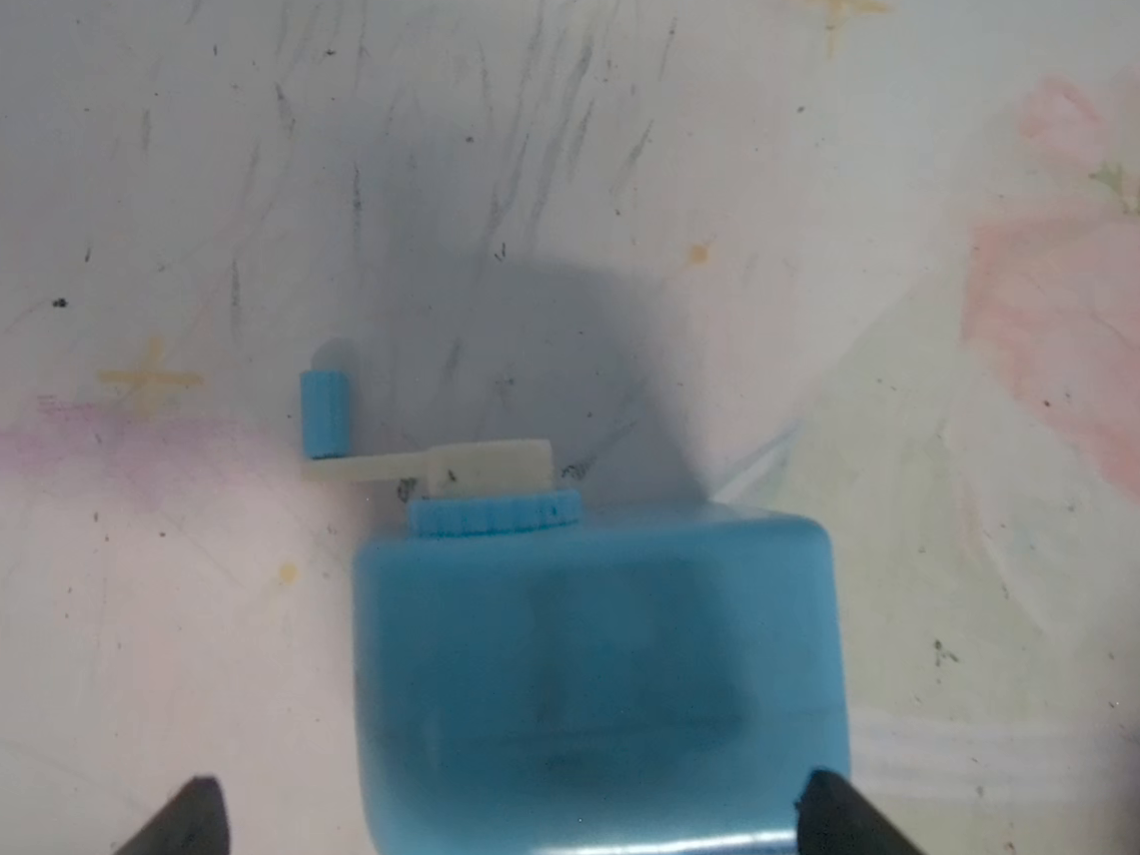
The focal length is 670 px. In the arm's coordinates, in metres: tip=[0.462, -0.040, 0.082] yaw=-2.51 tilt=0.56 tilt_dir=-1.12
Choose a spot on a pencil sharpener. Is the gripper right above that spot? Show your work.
Pencil sharpener: pixel (597, 656)
Going straight down, the gripper lands at: (503, 743)
Offset right in the image ≈ 0.016 m
Offset up in the image ≈ 0.012 m
Image right, in the arm's axes = (cos(yaw), sin(yaw)) = (cos(-2.51), sin(-2.51)) = (-0.807, -0.590)
Image up, in the arm's axes = (-sin(yaw), cos(yaw)) = (0.590, -0.807)
Move = offset right × image right + offset up × image up = 0.016 × (-0.807, -0.590) + 0.012 × (0.590, -0.807) = (-0.006, -0.019) m
Target = tip + move = (0.462, -0.040) + (-0.006, -0.019) = (0.456, -0.059) m
Length of the move = √((-0.006)² + (-0.019)²) = 0.01992 m
Lined up (within 0.02 m)? 0.01992 < 0.02, so yes
